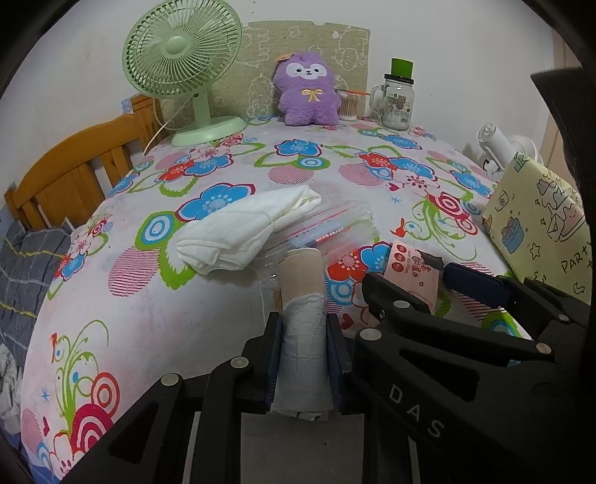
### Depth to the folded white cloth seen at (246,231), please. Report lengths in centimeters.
Measured from the camera, the folded white cloth seen at (246,231) is 12.2 cm away.

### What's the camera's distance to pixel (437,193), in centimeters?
The camera sees pixel (437,193) at a depth of 23.9 cm.

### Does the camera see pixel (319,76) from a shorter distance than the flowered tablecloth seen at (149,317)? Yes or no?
no

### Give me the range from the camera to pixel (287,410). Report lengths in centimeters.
Pixel (287,410) sits 8.9 cm from the camera.

